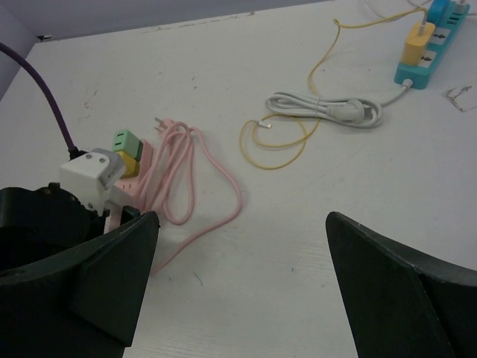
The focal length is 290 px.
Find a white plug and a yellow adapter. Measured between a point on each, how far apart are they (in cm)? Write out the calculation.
White plug: at (352, 112), depth ~ 41.9 cm
Yellow adapter: at (416, 42), depth ~ 40.4 cm
Gap in the image plane ~ 12.7 cm
Depth gap = 41.9 - 40.4 = 1.5 cm
Straight-line distance = sqrt(gap in the image plane**2 + depth gap**2) = sqrt(12.7**2 + 1.5**2) = 12.8 cm
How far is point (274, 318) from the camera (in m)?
0.371
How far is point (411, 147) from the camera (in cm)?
41.7
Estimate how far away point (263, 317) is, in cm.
37.5
